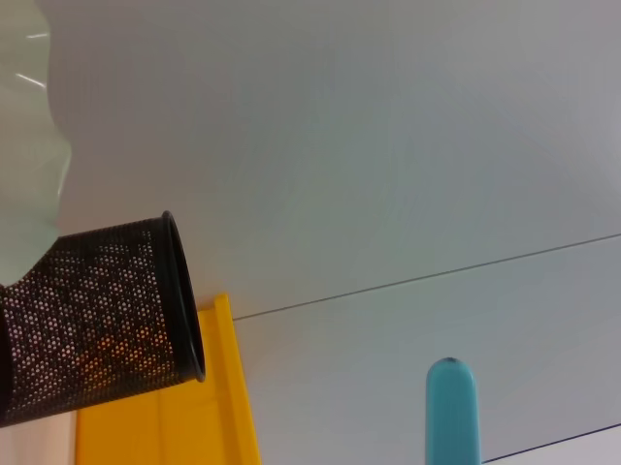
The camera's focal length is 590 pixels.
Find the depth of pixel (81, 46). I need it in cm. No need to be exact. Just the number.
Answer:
33
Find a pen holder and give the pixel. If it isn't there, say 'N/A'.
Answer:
(97, 320)
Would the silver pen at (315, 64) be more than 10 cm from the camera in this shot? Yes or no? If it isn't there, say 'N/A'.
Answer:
N/A
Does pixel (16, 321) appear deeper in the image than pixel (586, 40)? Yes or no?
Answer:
No
